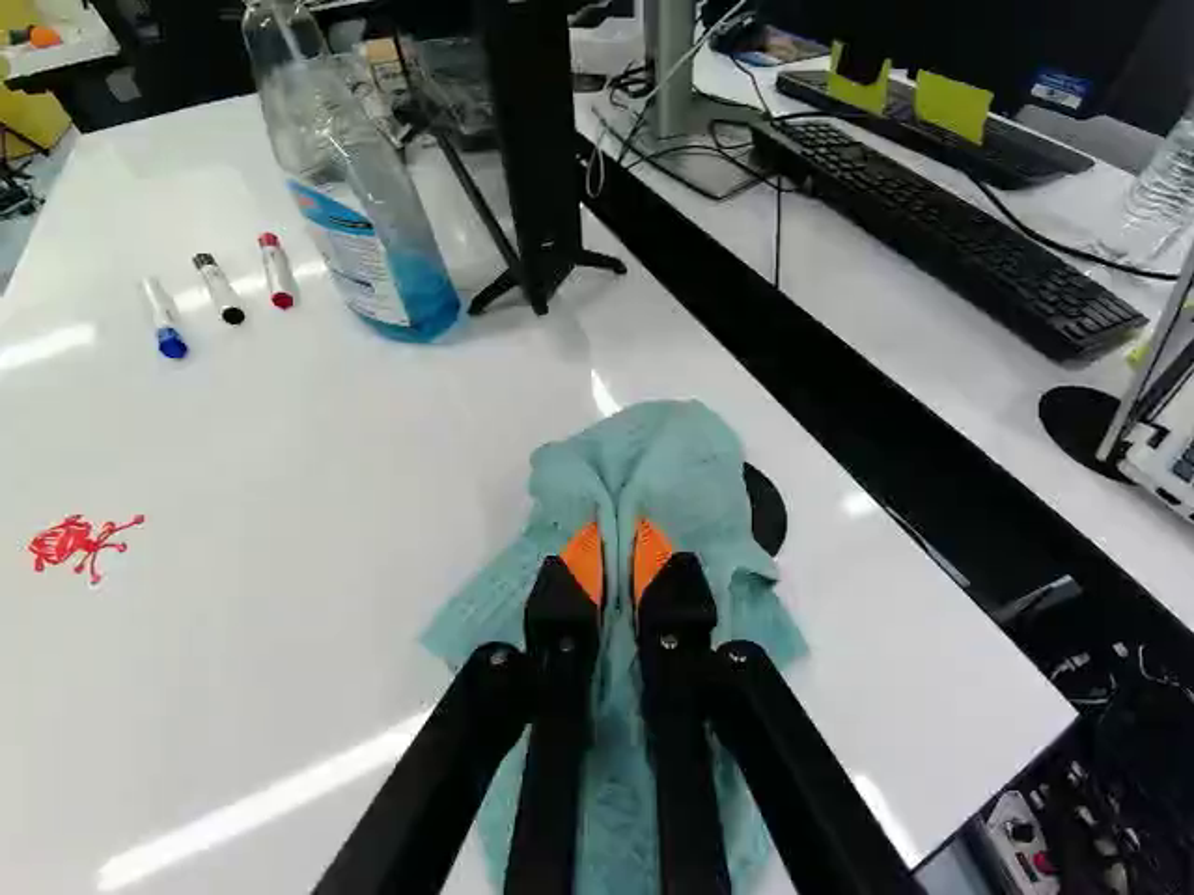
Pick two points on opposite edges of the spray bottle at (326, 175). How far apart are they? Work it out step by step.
Actual span ≈ 7.7 cm
Opposite edges: (287, 191), (395, 149)
Span in the image = √((395 - 287)² + (191 - 149)²) = 116 px
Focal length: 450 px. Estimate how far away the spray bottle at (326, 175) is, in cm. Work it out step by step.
Depth = focal length · actual span / span in the image = 450 · 7.7 / 116 = 29.9 cm
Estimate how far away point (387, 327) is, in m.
0.37
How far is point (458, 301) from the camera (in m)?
0.39
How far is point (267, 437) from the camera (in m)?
0.32
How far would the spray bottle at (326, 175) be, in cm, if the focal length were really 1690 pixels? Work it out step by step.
Depth = focal length · actual span / span in the image = 1690 · 7.7 / 116 = 112.2 cm
